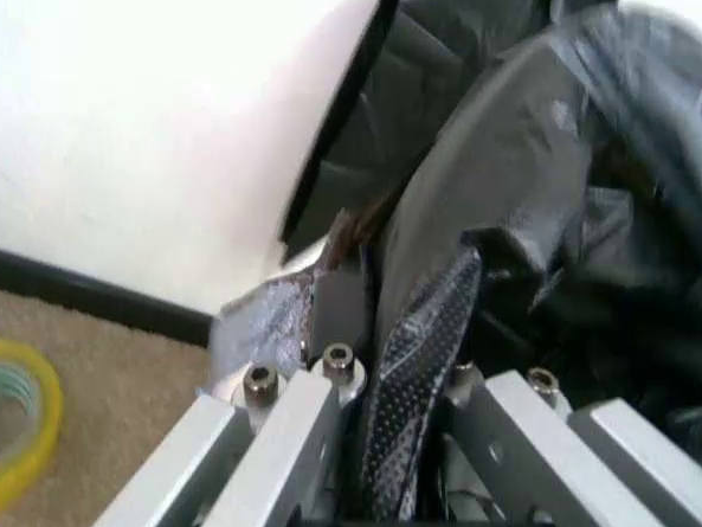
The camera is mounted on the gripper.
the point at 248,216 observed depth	45 cm.
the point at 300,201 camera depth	42 cm.
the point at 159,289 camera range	49 cm.
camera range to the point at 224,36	34 cm.
